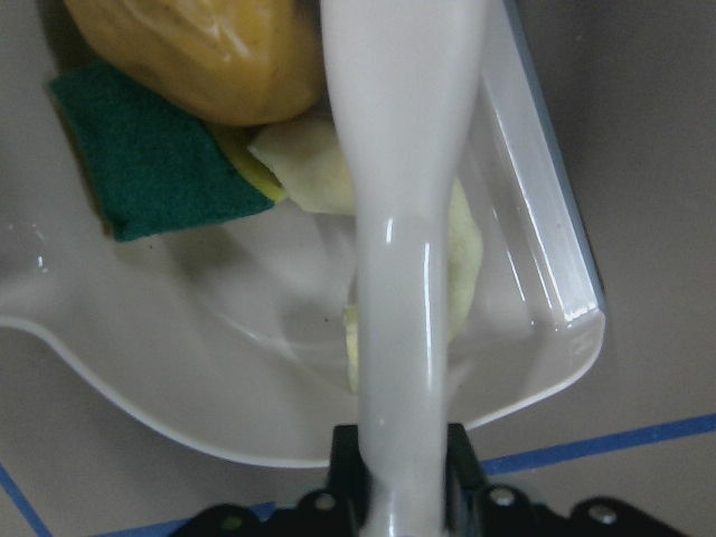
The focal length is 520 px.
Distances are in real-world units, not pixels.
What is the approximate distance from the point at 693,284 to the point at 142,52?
21.5cm

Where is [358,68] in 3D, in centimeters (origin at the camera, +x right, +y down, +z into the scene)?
(0.0, -4.7, 12.1)

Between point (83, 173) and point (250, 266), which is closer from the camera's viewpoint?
point (83, 173)

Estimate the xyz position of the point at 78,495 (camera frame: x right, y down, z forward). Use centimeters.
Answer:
(-15.6, 12.5, 28.8)

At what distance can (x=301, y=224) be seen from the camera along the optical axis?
8.25 inches

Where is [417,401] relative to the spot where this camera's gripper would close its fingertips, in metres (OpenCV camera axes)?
(0.003, -0.025, -0.029)

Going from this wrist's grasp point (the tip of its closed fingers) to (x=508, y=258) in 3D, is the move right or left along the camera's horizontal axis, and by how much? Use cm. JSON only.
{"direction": "right", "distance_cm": 4.8}

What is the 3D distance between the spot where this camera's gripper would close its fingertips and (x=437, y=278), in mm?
64

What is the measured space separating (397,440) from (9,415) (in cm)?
24.1

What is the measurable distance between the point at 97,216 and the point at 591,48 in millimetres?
181

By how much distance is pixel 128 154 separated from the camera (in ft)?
0.58

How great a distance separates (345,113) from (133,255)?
0.11 meters

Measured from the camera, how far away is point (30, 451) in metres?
0.28

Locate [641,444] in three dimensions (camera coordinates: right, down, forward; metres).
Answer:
(0.129, 0.080, 0.236)

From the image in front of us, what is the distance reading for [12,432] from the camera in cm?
27.6

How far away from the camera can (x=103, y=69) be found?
173mm

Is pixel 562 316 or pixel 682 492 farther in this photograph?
pixel 682 492

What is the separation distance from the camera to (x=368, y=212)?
0.13 meters

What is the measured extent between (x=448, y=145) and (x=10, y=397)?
10.42 inches

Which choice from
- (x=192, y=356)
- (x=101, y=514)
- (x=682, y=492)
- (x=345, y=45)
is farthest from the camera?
(x=101, y=514)

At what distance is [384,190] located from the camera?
0.13 meters

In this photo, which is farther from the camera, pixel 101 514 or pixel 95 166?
pixel 101 514

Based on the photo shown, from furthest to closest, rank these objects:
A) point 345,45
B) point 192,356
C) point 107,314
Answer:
point 192,356 → point 107,314 → point 345,45

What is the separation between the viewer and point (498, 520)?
106 millimetres

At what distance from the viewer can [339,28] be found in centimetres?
11.9

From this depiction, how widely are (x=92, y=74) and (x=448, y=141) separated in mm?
127

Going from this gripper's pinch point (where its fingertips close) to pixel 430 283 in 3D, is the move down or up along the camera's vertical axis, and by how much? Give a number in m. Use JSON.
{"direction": "up", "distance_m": 0.055}
